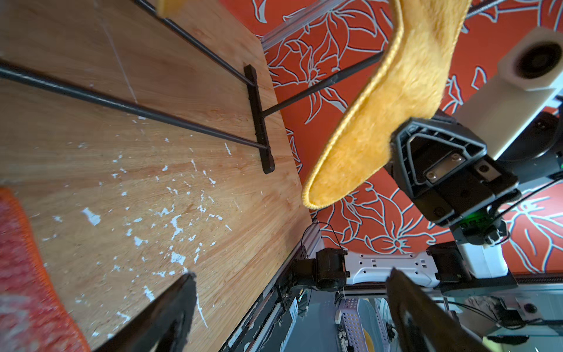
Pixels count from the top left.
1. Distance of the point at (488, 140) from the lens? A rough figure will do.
168 mm.
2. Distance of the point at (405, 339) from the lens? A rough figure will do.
81 mm.
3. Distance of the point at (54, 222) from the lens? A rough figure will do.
184 mm.
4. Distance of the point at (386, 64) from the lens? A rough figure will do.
97 mm.
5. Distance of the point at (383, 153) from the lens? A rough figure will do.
142 mm.
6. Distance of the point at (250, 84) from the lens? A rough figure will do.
576 mm.
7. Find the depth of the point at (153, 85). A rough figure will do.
311 mm.
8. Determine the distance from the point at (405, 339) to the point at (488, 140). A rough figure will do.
175 mm.
